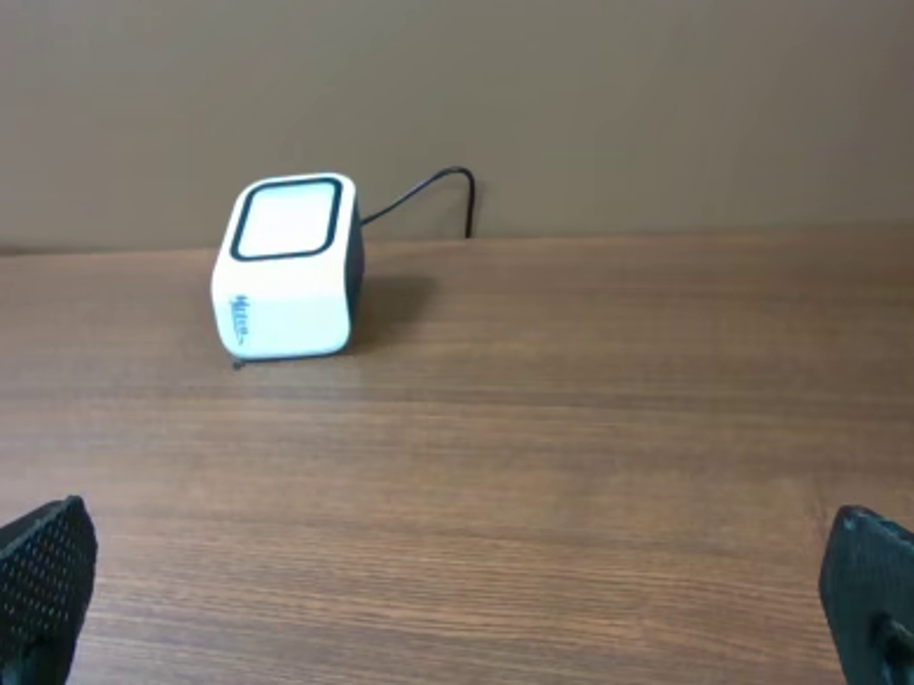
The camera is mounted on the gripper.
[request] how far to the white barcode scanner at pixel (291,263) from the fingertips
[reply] 41.0 centimeters.
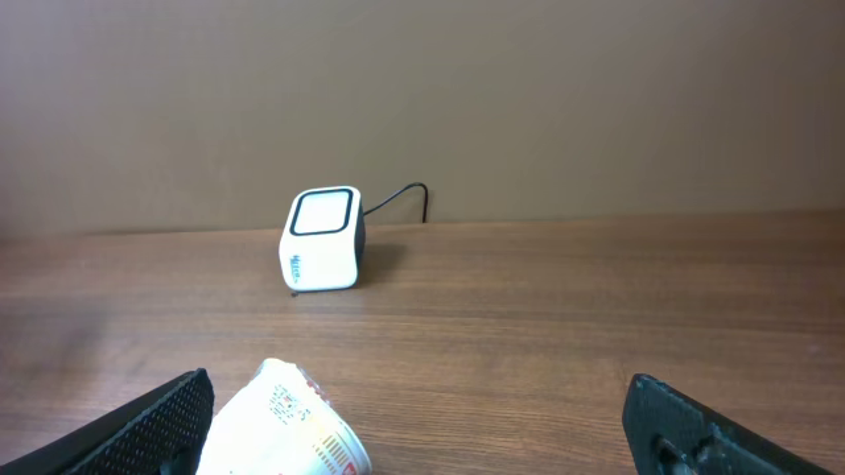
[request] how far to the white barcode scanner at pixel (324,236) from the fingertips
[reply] 41.1 centimeters.
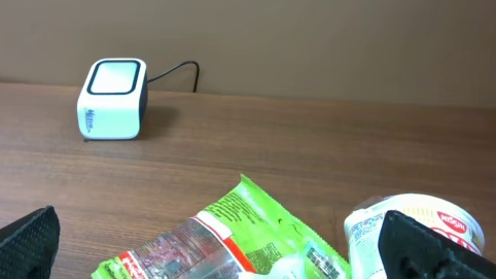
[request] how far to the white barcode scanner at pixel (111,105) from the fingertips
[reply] 41.1 centimeters.
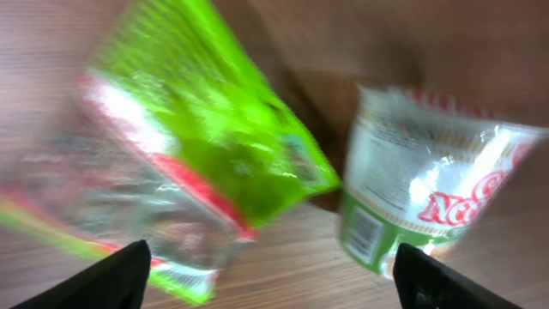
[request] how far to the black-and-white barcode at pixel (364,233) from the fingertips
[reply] 10.4 centimeters.
